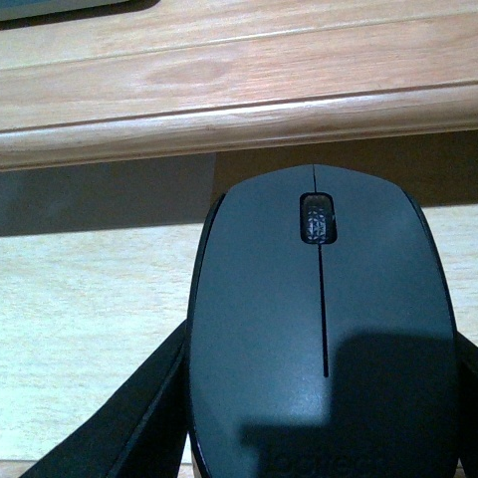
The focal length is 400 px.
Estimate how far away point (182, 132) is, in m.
0.159
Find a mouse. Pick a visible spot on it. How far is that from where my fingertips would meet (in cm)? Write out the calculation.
Where the fingertips would meet: pixel (305, 332), depth ≈ 10.0 cm
Mouse: pixel (321, 368), depth ≈ 7.5 cm
Forward = object depth - fingertip depth = 7.5 - 10.0 = -2.5 cm
Right of the fingertips ≈ 0.1 cm
Down from the fingertips ≈ 0.1 cm
Straight-line distance = sqrt(forward^2 + right^2 + down^2) = sqrt((-2.5)^2 + 0.1^2 + 0.1^2) = 2.5 cm
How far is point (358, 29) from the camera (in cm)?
16.5
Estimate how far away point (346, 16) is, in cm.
17.0
